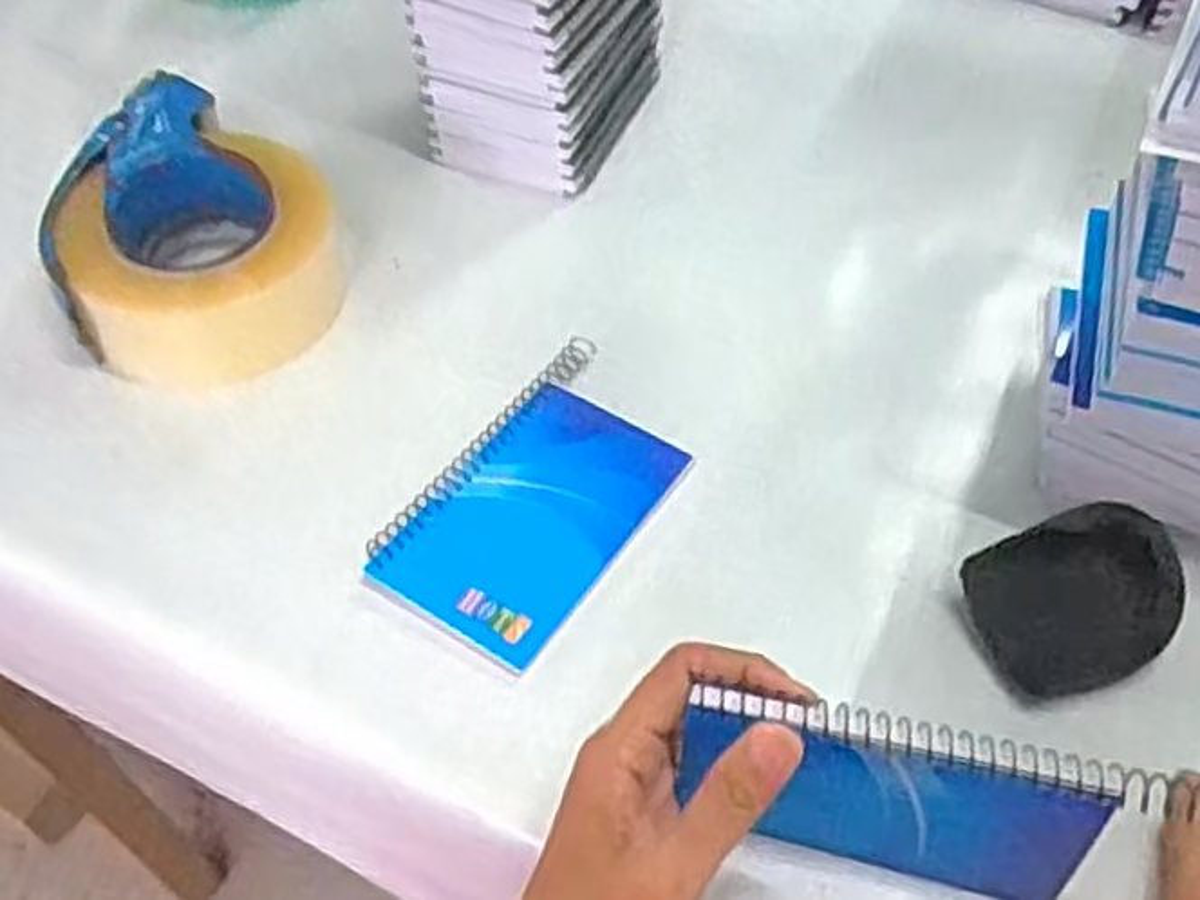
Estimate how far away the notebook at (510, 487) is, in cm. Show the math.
Endpoints: (594, 346), (365, 577)
Real size: about 14.1 cm
Size in pixels = sqrt((594 - 365)^2 + (577 - 346)^2) = 325 px
Focal length: about 1190 px
Depth = focal length * real size / size in pixels = 1190 * 14.1 / 325 = 51.6 cm
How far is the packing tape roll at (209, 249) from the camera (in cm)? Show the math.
Endpoints: (178, 74), (178, 388)
Real size: about 15.3 cm
Size in pixels = 388 - 74 = 314 px
Depth = focal length * real size / size in pixels = 1190 * 15.3 / 314 = 58.0 cm
